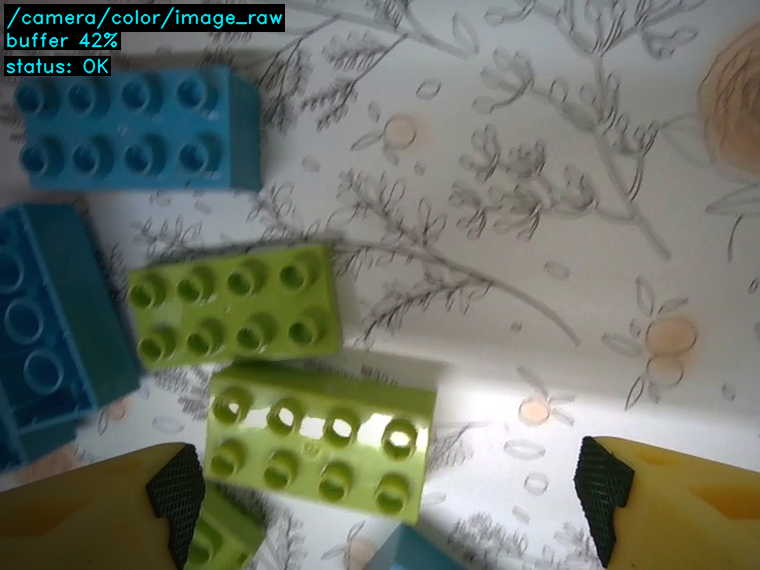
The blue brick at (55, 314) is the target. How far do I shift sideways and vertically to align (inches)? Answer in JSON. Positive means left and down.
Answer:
{"left_in": 4.0, "down_in": -0.2}
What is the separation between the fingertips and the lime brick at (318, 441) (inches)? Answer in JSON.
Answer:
{"result_in": 1.6}
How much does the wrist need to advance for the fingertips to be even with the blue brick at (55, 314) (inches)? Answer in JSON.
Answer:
{"result_in": 2.1}
